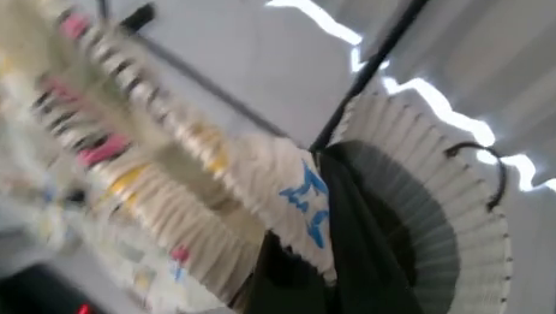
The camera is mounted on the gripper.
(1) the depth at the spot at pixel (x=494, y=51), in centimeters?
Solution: I'd say 121.1cm.
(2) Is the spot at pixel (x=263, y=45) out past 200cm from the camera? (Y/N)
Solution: N
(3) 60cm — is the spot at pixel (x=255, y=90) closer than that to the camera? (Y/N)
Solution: N
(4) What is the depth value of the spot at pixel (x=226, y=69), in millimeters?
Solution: Roughly 1305mm from the viewpoint.
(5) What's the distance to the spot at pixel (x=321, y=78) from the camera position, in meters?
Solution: Around 1.386m.
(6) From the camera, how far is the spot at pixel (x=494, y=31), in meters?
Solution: The spot at pixel (x=494, y=31) sits about 1.175m away.
